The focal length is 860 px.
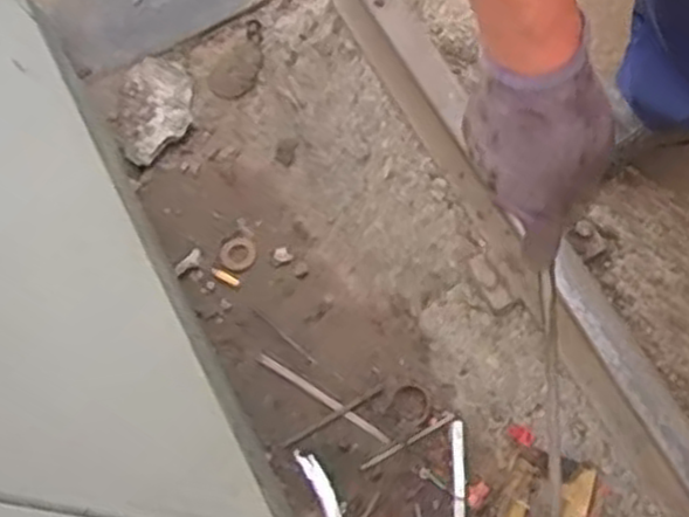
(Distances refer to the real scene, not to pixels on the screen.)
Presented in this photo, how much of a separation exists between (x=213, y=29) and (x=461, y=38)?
0.366 m

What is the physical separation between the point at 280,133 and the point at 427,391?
397 mm

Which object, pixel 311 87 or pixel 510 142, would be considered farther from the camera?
pixel 311 87

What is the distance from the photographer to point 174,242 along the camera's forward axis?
1133 mm

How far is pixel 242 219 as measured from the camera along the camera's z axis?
1.141 metres

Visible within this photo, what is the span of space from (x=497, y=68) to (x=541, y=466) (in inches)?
21.95

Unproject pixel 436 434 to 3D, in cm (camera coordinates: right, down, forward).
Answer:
(10.8, 20.2, 98.8)

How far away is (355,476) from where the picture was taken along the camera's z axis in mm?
998

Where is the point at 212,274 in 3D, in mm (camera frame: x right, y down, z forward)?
(-160, 20, 1122)

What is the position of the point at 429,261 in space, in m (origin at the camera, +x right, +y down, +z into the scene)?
(0.099, 0.003, 0.986)

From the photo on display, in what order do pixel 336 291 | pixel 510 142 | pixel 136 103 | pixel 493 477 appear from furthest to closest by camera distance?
pixel 136 103 > pixel 336 291 > pixel 493 477 > pixel 510 142

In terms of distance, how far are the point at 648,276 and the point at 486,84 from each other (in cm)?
51.8

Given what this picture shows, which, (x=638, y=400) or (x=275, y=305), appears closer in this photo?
(x=638, y=400)

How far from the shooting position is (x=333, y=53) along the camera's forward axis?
1123mm

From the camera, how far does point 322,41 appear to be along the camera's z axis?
1.128 m

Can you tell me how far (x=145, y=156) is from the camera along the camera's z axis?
3.898 ft

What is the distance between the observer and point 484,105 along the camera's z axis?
20.43 inches

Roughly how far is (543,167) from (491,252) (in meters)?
0.461

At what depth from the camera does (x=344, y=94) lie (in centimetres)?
110.9

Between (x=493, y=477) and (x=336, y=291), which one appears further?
(x=336, y=291)

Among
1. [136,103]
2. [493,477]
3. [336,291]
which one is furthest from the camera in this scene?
[136,103]

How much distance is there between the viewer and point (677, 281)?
945 mm

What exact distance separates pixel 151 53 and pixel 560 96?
87.3 cm
